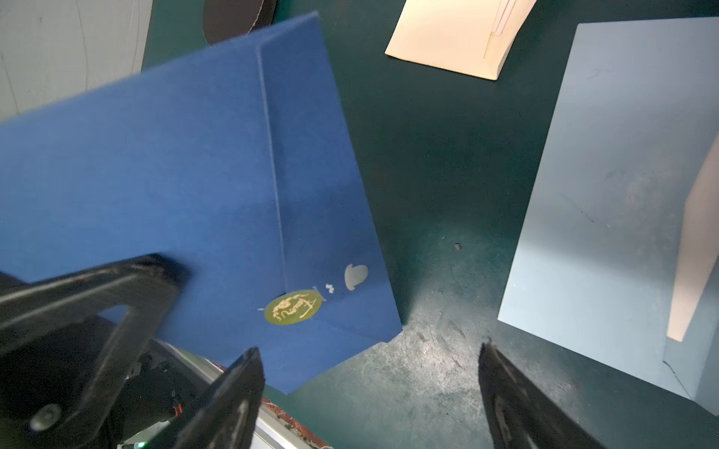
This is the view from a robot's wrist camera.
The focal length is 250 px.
Input: Is the envelope further left than the gripper is? Yes or no?
Output: yes
Input: Could you tell me how far to the left or right the gold seal sticker is from the fingers, in centimetres?
Output: 4.4 cm left
Input: How much reach is still needed along the approach axis to get level with the gold seal sticker, in centimetres?
Output: approx. 5.0 cm
